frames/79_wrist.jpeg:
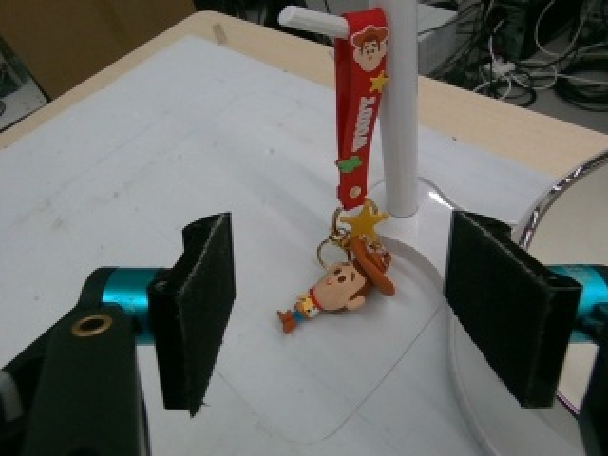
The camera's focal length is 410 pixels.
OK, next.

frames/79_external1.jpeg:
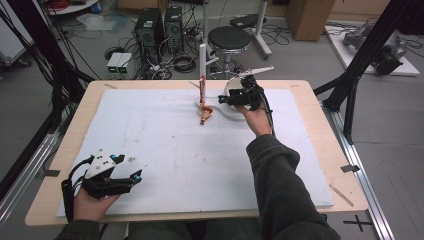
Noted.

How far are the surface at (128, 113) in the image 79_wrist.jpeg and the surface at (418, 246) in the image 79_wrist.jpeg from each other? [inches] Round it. 14 inches
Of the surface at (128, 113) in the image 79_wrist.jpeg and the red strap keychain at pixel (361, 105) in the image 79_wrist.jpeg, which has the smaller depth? the red strap keychain at pixel (361, 105) in the image 79_wrist.jpeg
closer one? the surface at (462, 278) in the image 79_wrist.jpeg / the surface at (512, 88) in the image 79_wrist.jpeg the surface at (462, 278) in the image 79_wrist.jpeg
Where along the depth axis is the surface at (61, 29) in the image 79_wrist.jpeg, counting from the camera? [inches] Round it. 59 inches
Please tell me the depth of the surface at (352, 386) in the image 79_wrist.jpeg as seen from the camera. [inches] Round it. 9 inches
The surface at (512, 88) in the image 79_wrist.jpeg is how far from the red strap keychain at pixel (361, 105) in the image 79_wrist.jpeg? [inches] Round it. 51 inches
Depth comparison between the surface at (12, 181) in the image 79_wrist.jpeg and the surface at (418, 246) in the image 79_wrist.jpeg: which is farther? the surface at (12, 181) in the image 79_wrist.jpeg
